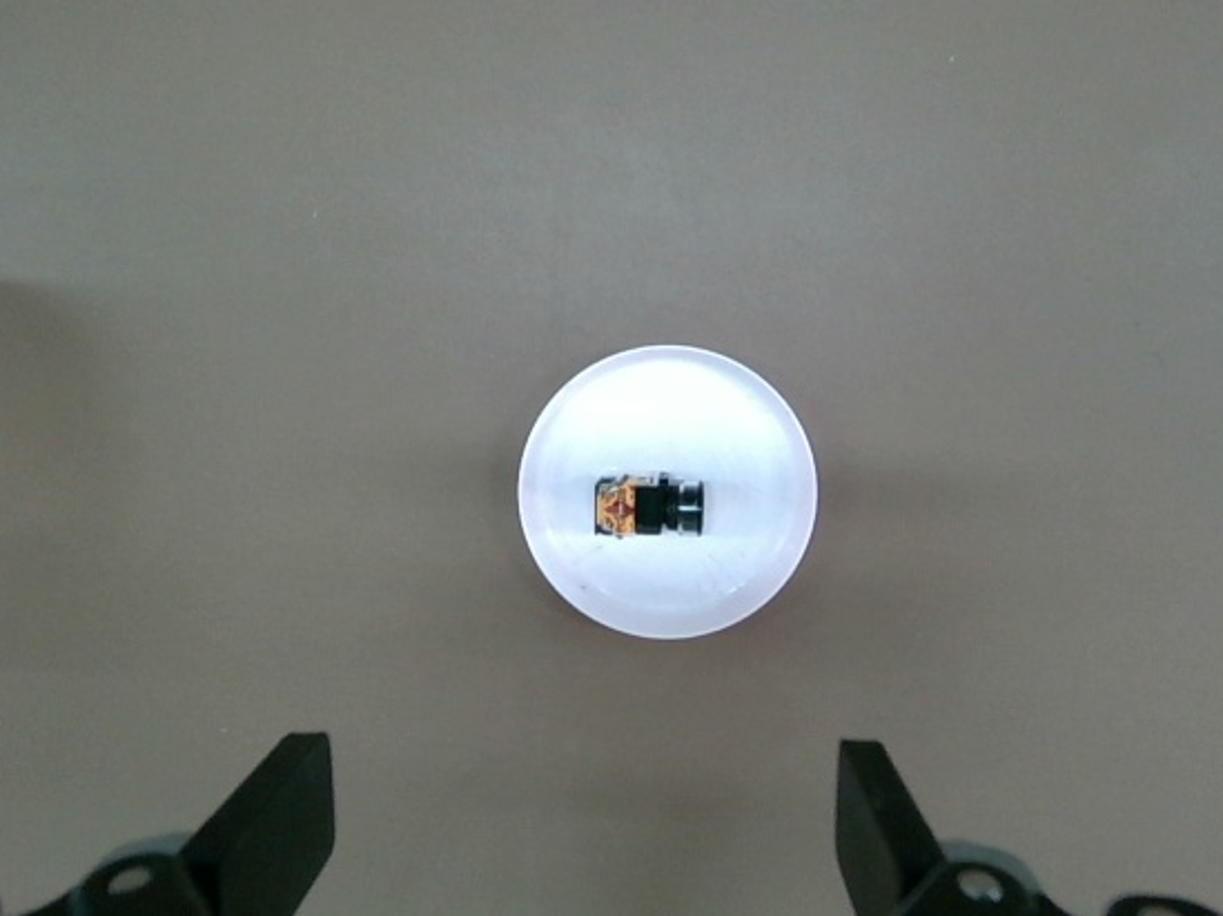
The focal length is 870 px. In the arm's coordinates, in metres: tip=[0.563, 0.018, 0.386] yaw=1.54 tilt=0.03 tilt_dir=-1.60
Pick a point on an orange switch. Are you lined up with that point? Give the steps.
Orange switch: at (647, 507)
Going straight down, the gripper lands at: (646, 472)
Offset right in the image ≈ 0.002 m
Offset up in the image ≈ -0.017 m
Image right, in the arm's axes = (cos(yaw), sin(yaw)) = (cos(1.54), sin(1.54)) = (0.031, 1.000)
Image up, in the arm's axes = (-sin(yaw), cos(yaw)) = (-1.000, 0.031)
Move = offset right × image right + offset up × image up = 0.002 × (0.031, 1.000) + (-0.017) × (-1.000, 0.031) = (0.017, 0.001) m
Goal = tip + move = (0.563, 0.018) + (0.017, 0.001) = (0.580, 0.019) m
Length of the move = √(0.017² + 0.001²) = 0.017 m
Lined up (within 0.02 m)? 0.017 < 0.02, so yes
